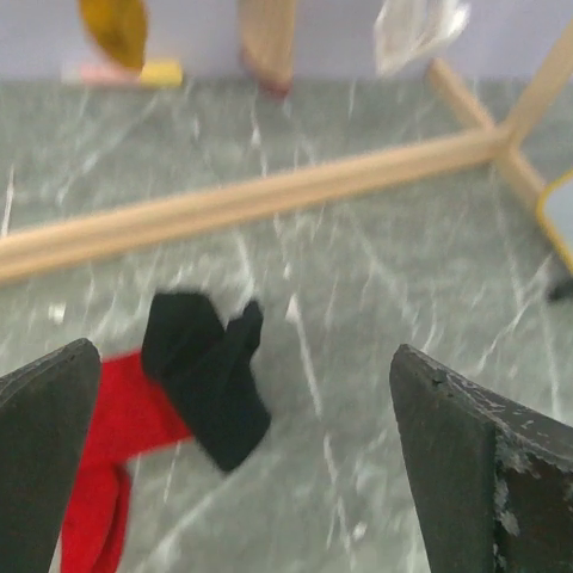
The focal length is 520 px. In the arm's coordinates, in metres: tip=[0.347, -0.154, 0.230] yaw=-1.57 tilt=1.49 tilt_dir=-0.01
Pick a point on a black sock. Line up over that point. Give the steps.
Black sock: at (196, 352)
Spot straight below the gripper: (195, 507)
Gap right in the image ≈ -0.010 m
Gap up in the image ≈ 0.073 m
Image right, in the arm's axes = (cos(yaw), sin(yaw)) = (cos(-1.57), sin(-1.57)) = (0.001, -1.000)
Image up, in the arm's axes = (-sin(yaw), cos(yaw)) = (1.000, 0.001)
Move = gap right × image right + gap up × image up = -0.010 × (0.001, -1.000) + 0.073 × (1.000, 0.001) = (0.073, 0.010) m
New position = tip + move = (0.347, -0.154) + (0.073, 0.010) = (0.420, -0.144) m
Distance to move = √(0.073² + 0.010²) = 0.074 m
Lined up to begin with (within 0.02 m)? 0.074 ≥ 0.02, so no
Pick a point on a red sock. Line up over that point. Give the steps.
Red sock: at (136, 424)
Spot straight below the gripper: (195, 507)
Gap right in the image ≈ -0.043 m
Gap up in the image ≈ 0.044 m
Image right, in the arm's axes = (cos(yaw), sin(yaw)) = (cos(-1.57), sin(-1.57)) = (0.001, -1.000)
Image up, in the arm's axes = (-sin(yaw), cos(yaw)) = (1.000, 0.001)
Move = gap right × image right + gap up × image up = -0.043 × (0.001, -1.000) + 0.044 × (1.000, 0.001) = (0.044, 0.043) m
New position = tip + move = (0.347, -0.154) + (0.044, 0.043) = (0.391, -0.111) m
Distance to move = √(0.044² + 0.043²) = 0.062 m
Lined up to begin with (within 0.02 m)? 0.062 ≥ 0.02, so no
